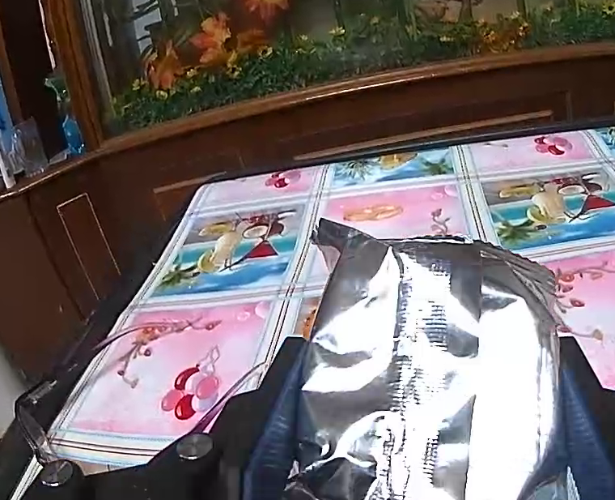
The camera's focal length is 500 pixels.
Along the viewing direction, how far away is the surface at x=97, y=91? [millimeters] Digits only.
1283
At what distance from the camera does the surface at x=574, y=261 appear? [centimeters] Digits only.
30.4
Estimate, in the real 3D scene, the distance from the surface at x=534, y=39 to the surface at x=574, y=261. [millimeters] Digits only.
1046
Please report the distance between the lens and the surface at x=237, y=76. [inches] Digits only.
48.4
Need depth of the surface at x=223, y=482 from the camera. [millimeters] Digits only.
77
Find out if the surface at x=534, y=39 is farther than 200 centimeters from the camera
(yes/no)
No
